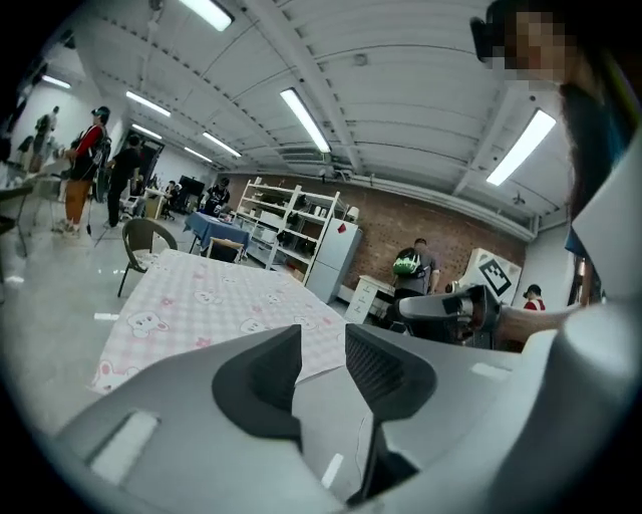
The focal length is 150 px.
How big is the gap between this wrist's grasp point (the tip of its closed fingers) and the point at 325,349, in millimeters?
357

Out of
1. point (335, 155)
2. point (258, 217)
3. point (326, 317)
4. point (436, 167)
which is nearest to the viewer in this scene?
point (326, 317)

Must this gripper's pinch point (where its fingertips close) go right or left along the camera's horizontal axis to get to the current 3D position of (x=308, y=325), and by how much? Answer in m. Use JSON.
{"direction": "left", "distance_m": 0.052}

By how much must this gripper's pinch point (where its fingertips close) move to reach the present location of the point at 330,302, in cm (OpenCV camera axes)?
(16.1, 87.4, 259.9)

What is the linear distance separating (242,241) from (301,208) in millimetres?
1669

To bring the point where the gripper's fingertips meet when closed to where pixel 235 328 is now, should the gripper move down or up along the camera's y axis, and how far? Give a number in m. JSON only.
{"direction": "down", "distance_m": 0.139}

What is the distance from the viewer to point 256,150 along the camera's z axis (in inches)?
135.15

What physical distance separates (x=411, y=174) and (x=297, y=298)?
3032mm

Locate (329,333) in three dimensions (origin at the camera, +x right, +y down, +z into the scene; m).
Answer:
(0.028, 0.277, 0.477)

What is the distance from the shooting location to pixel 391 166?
8.082 ft

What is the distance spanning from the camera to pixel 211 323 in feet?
0.99

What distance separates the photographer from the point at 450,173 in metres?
1.85

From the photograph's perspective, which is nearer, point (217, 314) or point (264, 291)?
point (217, 314)

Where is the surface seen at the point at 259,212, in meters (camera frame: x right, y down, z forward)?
(-1.563, -1.019, 3.581)

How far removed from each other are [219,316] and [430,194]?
300.9 cm

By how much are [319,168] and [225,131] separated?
2663 mm

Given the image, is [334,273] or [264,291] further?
[334,273]

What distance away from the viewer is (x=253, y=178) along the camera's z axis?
4.42 metres

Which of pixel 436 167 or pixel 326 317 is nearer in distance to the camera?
pixel 326 317

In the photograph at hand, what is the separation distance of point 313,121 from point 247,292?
2.18 m

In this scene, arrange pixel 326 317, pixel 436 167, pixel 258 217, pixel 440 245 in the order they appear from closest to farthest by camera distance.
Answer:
pixel 326 317 < pixel 436 167 < pixel 440 245 < pixel 258 217

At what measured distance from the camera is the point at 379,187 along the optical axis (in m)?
2.70

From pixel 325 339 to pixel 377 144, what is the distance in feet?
9.05

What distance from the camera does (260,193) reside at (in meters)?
3.74

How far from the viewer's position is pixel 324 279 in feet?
8.56

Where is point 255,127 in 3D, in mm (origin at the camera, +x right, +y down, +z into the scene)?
(-1354, -2561, 2427)

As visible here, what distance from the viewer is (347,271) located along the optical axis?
3.00 m
